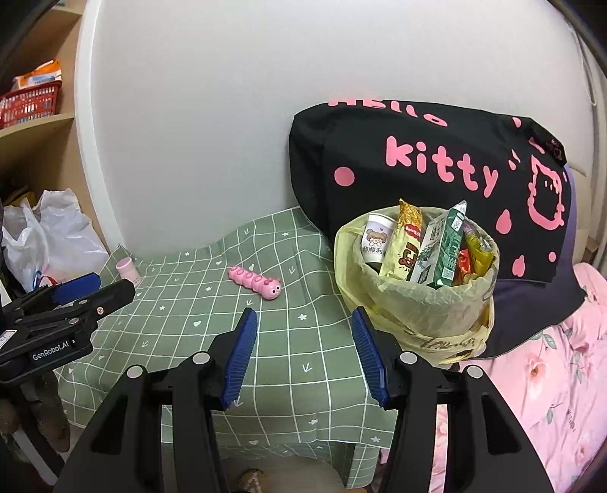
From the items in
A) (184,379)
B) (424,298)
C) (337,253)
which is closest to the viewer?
(184,379)

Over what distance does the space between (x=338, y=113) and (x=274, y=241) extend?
0.962ft

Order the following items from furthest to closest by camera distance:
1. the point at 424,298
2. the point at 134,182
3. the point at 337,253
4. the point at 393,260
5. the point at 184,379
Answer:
the point at 134,182
the point at 337,253
the point at 393,260
the point at 424,298
the point at 184,379

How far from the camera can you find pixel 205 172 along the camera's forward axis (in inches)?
18.83

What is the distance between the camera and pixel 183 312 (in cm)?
39.6

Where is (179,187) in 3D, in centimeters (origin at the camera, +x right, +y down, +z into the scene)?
(-29.7, -15.8, 48.7)

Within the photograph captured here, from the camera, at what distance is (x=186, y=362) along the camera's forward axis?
2.78 inches

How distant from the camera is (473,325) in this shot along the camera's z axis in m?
0.276

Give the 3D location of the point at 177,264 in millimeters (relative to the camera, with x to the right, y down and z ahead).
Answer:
(-328, 27, 542)

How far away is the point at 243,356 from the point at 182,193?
0.519 meters

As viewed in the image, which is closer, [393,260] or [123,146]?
[393,260]

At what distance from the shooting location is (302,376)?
0.903ft

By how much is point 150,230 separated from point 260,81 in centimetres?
45.7

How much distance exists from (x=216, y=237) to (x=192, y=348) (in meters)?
0.310

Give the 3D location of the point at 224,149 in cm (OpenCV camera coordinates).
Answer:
(-17.7, -22.9, 45.8)

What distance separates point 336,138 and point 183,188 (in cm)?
36.6

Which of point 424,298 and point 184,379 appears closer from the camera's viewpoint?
point 184,379

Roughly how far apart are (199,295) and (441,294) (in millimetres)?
421

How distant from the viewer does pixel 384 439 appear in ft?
0.793

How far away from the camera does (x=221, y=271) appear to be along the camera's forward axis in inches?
19.86

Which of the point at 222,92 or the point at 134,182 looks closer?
the point at 222,92

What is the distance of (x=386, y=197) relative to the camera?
39.6 cm

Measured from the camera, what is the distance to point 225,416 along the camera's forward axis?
0.245m
